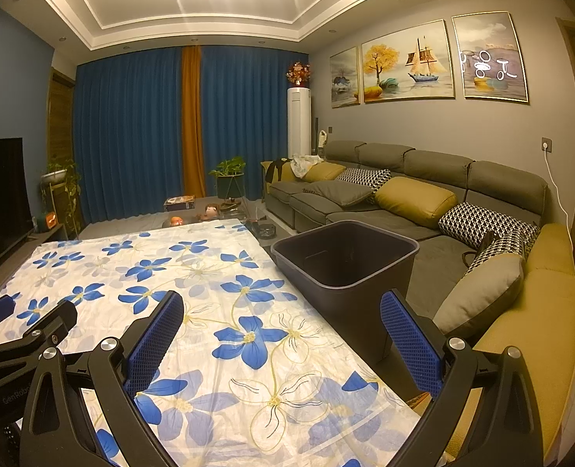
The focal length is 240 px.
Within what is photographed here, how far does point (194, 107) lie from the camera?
9.436 ft

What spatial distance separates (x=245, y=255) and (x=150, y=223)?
2.686 metres

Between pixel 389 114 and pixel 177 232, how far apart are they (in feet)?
7.897

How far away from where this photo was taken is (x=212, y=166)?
10.735 ft

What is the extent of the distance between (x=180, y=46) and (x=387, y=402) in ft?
13.177

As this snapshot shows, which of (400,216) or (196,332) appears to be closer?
(196,332)

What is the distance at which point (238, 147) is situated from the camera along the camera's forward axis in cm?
334.9

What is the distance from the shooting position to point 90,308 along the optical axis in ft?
1.060

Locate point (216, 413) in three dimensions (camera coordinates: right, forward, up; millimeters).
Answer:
(-74, 198, -195)

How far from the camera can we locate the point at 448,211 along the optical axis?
53.45 inches

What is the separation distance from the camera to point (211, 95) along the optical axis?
2.919m

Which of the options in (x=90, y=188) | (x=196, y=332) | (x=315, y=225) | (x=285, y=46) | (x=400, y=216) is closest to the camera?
(x=196, y=332)

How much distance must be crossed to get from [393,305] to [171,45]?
3.906 meters

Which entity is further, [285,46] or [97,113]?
[285,46]

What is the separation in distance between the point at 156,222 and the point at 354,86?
303.2 cm

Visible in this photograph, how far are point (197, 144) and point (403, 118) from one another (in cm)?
265.8

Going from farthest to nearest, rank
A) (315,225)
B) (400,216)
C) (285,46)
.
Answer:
(285,46) > (315,225) > (400,216)

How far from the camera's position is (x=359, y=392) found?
224 mm

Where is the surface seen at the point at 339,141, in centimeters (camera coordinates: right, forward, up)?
(67.2, 287.2, 116.6)

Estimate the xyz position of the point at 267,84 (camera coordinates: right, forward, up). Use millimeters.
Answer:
(-291, 3181, 2280)

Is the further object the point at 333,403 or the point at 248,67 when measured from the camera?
the point at 248,67

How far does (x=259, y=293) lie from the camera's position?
0.420m

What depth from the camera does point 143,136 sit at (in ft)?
8.875
